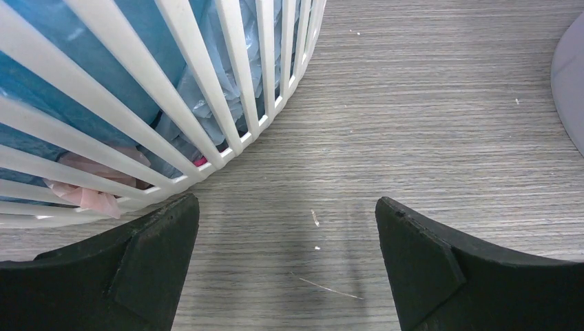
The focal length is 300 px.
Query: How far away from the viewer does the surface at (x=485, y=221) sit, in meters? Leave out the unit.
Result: 0.176
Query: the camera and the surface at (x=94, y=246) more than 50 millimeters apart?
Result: yes
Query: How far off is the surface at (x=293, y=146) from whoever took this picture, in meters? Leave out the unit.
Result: 0.197
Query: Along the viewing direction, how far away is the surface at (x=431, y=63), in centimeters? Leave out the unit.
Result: 21.5
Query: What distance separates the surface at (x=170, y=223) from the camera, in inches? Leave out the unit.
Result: 4.5
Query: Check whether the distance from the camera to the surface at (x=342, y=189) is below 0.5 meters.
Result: yes
